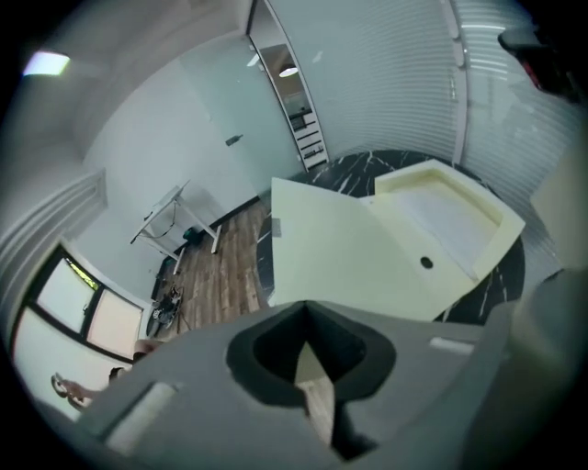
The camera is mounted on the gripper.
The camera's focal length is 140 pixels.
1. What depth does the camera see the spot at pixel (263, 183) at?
2.00 m
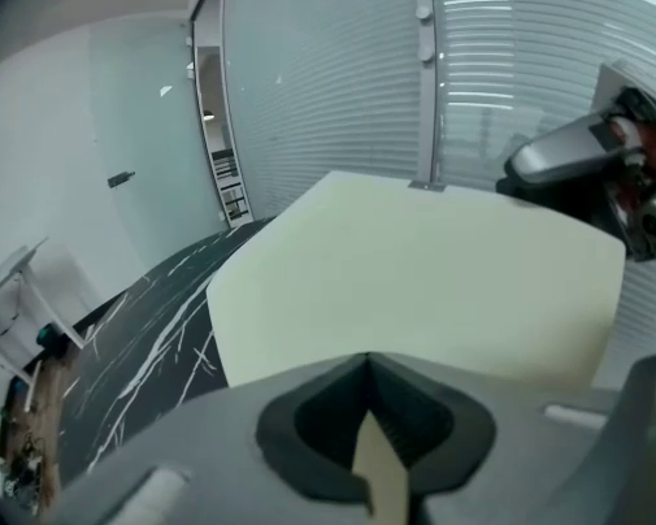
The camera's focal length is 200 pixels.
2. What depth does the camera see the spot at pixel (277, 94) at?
0.60 m
